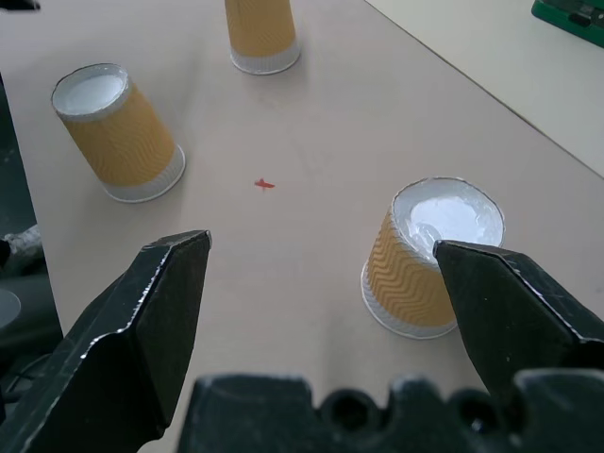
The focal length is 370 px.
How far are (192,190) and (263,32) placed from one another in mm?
157

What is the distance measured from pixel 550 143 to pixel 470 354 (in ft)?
0.919

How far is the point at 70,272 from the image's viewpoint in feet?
0.863

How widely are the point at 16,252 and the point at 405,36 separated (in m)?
1.101

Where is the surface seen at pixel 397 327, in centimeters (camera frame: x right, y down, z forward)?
(5.9, 6.1, 22.3)

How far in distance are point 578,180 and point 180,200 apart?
29.9 centimetres

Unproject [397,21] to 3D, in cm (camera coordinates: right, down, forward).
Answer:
(10.7, -22.0, 40.2)

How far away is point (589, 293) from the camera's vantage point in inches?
9.08

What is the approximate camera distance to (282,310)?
24.0 centimetres

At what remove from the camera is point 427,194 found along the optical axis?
0.186 metres

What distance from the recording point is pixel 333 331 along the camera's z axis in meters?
0.232

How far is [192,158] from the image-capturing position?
0.313 meters

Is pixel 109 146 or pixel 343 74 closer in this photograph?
pixel 109 146

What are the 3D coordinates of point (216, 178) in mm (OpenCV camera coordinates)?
(-66, -37, 301)

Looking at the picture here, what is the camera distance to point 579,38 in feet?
1.193

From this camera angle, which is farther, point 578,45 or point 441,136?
point 578,45

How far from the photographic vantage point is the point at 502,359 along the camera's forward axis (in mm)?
74

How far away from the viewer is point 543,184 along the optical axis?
27.6 centimetres

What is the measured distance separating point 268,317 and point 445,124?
0.218 m

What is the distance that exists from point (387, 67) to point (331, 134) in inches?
4.13

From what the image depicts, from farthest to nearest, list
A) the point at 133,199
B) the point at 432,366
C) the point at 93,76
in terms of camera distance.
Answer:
the point at 133,199 > the point at 93,76 > the point at 432,366

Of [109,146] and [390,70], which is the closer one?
[109,146]

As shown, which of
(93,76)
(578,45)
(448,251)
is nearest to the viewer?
(448,251)
